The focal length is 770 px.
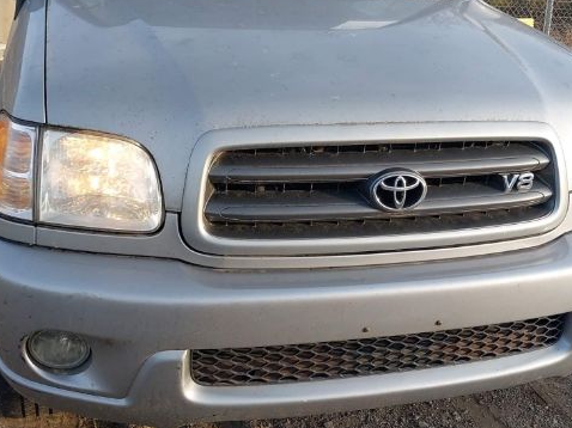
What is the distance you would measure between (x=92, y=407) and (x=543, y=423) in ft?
4.97

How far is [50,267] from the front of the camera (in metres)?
1.89

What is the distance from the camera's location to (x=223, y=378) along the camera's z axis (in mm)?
2026

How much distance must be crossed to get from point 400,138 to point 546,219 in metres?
0.51

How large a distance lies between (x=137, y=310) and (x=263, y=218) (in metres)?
0.38

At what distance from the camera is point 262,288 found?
1899 millimetres

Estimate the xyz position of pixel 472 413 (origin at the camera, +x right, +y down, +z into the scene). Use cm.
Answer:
(65, 69, 268)

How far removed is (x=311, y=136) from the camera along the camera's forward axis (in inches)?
75.8

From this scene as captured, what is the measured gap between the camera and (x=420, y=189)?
1.98 metres

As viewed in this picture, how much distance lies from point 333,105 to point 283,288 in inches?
19.2

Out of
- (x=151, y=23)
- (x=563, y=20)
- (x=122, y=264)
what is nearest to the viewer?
(x=122, y=264)

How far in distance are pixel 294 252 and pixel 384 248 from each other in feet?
0.79

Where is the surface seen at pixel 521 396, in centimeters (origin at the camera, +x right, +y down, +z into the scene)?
(85, 65, 276)

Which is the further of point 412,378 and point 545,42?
point 545,42

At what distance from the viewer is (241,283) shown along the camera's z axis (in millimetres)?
1910

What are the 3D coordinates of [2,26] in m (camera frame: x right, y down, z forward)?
(-2.87, -1.91, 7.86)

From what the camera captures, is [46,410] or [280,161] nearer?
[280,161]

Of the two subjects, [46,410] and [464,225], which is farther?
[46,410]

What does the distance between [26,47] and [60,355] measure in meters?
0.88

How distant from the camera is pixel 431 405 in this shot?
2.70m

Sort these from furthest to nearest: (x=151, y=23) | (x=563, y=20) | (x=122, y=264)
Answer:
(x=563, y=20), (x=151, y=23), (x=122, y=264)

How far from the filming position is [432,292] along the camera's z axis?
6.46ft

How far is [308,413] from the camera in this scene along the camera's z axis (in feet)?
6.75
